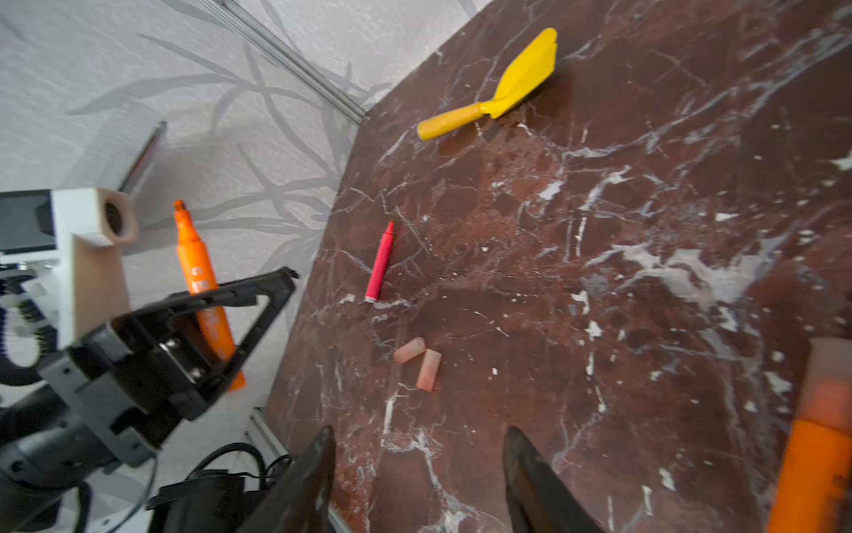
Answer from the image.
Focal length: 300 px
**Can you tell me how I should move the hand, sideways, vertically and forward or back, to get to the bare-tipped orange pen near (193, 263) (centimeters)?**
The bare-tipped orange pen near (193, 263) is 13.4 centimetres left, 0.7 centimetres up and 10.6 centimetres forward.

